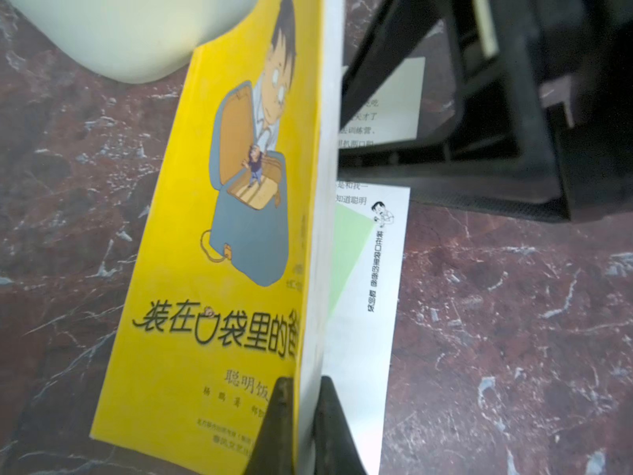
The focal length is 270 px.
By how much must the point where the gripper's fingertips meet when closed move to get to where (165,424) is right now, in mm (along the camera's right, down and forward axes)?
(-63, 29, 21)

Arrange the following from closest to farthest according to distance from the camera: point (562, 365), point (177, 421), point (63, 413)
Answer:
point (177, 421)
point (63, 413)
point (562, 365)

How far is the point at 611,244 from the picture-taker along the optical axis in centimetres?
17.2

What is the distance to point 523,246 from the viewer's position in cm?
16.8

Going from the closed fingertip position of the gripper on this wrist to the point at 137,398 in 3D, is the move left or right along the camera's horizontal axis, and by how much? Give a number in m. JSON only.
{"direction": "left", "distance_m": 0.081}

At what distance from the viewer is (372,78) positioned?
9.1cm

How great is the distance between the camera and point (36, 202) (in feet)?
0.509

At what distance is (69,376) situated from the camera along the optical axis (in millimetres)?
139

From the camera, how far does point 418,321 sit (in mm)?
156

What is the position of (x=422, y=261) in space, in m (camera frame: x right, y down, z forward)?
(0.062, 0.013, 0.162)

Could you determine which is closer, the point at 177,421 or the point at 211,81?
the point at 177,421

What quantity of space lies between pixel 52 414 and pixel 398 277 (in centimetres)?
20.0

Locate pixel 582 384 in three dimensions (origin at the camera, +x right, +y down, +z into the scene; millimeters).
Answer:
(147, 76, 156)

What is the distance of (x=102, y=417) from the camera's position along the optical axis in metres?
0.132

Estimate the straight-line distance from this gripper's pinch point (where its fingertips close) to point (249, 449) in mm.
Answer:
39

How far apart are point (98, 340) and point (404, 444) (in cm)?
17.7

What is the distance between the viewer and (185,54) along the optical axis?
163 mm

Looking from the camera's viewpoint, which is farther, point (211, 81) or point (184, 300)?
point (211, 81)

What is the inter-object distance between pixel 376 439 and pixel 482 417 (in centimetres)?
6.0

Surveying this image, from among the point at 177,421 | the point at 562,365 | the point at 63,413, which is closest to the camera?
the point at 177,421

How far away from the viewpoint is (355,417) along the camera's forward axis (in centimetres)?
14.0

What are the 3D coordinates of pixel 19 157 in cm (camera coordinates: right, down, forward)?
(-19.0, -4.8, 15.9)

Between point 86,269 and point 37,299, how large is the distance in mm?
30

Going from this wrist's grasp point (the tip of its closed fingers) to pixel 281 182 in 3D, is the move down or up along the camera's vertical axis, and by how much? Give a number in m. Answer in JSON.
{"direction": "up", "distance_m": 0.073}

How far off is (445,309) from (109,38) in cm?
23.1

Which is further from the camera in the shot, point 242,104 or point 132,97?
point 132,97

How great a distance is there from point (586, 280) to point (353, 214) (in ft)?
0.474
